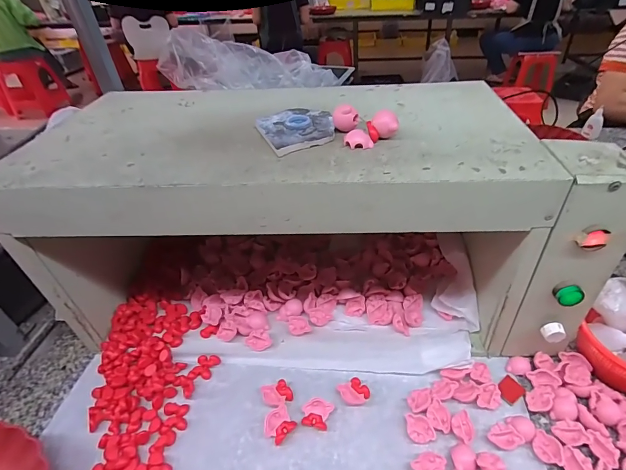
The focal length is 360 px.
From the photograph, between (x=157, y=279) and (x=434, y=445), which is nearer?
(x=434, y=445)

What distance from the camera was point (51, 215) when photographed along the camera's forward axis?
0.384m

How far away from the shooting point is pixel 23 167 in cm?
40.2

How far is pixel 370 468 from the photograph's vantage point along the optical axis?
0.397 metres

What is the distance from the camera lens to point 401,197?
0.334 meters

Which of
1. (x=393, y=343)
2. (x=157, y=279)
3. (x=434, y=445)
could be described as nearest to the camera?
(x=434, y=445)

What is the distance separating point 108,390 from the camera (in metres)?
0.489

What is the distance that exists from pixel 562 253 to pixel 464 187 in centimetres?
14.3

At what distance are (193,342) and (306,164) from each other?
13.24 inches

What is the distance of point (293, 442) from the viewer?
42.8 cm

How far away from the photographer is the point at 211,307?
557mm

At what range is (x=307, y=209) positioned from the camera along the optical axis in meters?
0.351

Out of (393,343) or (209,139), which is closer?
(209,139)

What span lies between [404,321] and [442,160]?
0.261 meters

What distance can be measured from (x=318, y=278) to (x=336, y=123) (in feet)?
0.860

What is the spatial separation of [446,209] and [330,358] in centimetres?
28.0

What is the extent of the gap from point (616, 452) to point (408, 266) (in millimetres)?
335

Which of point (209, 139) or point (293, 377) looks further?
point (293, 377)

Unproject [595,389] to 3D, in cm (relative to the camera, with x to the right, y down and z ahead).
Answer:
(34.9, 19.0, 41.5)

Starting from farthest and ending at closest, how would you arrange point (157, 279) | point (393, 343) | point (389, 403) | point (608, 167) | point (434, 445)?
point (157, 279)
point (393, 343)
point (389, 403)
point (434, 445)
point (608, 167)

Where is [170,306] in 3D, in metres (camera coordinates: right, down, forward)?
(-0.220, 0.111, 0.574)

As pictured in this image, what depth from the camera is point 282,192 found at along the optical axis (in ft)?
1.132

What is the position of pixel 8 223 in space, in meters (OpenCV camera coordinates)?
(-0.317, -0.012, 0.400)
